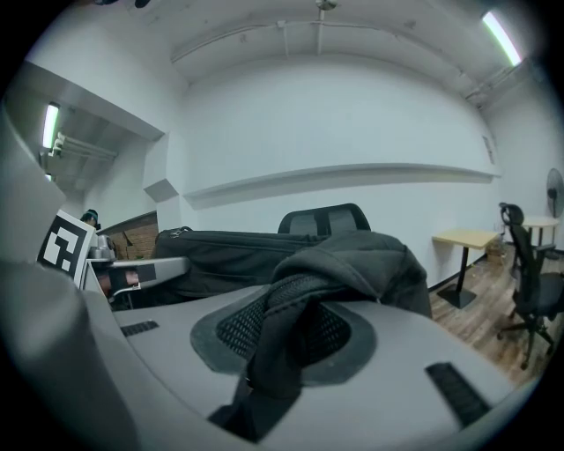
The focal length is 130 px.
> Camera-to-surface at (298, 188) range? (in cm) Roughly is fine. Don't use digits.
One hundred five centimetres
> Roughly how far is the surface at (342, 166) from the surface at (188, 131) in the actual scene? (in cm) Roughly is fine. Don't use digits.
One hundred fifty centimetres
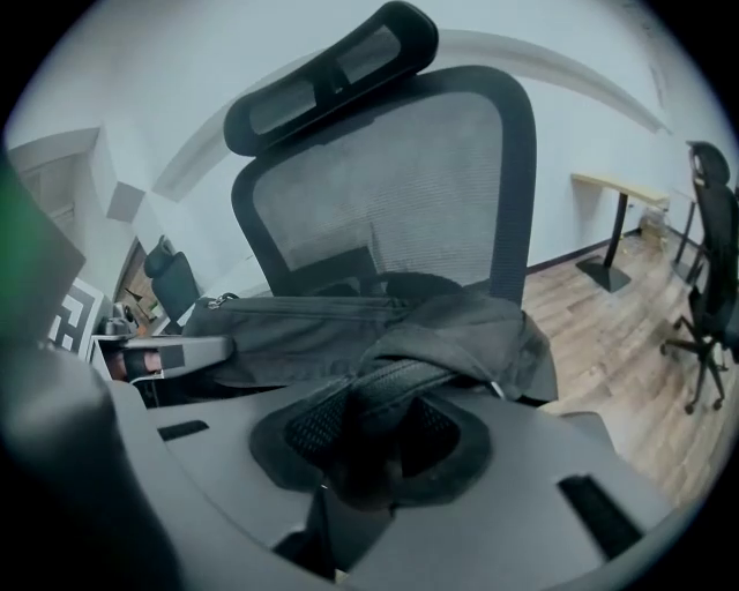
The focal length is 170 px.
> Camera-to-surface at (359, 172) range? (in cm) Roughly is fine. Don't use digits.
Twenty-five centimetres
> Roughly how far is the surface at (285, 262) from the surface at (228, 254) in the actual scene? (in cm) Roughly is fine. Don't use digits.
Eighty-one centimetres
